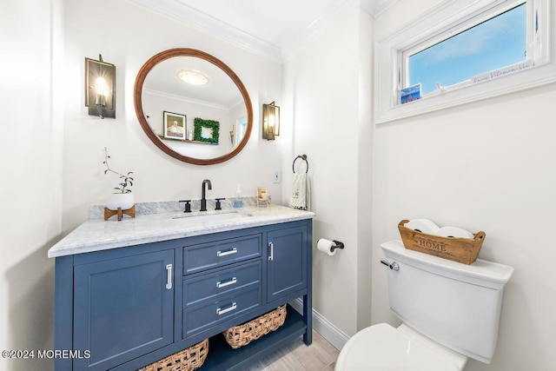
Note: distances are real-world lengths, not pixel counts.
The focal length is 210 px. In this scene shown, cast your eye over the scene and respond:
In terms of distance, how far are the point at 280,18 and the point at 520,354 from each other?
8.22 ft

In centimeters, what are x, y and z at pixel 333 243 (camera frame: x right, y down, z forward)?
(40, 42, 150)

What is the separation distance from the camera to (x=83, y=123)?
51.1 inches

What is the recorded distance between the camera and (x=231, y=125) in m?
1.82

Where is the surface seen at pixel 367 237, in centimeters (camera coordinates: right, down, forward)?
(66, 38, 150)

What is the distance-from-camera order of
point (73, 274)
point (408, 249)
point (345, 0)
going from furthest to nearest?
point (345, 0)
point (408, 249)
point (73, 274)

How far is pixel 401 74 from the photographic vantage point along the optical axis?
1.45 meters

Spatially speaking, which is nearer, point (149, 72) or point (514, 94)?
point (514, 94)

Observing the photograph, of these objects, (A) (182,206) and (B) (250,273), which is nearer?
(B) (250,273)

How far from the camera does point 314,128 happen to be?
5.82 feet

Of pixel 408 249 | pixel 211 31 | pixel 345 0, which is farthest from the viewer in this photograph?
pixel 211 31

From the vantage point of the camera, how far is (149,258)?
966 mm

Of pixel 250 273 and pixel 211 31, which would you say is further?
pixel 211 31

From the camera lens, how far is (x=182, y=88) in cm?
162

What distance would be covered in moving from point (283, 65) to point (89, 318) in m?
2.37

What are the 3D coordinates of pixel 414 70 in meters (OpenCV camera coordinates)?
(0.95, -0.79, 1.42)

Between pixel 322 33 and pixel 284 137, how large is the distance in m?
0.92

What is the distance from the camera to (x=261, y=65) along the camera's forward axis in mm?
2014

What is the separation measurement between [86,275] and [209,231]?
507mm

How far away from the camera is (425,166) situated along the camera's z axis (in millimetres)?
1254

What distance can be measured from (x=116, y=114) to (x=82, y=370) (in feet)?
4.54

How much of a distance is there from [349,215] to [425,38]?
1237mm

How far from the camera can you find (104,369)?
880 millimetres
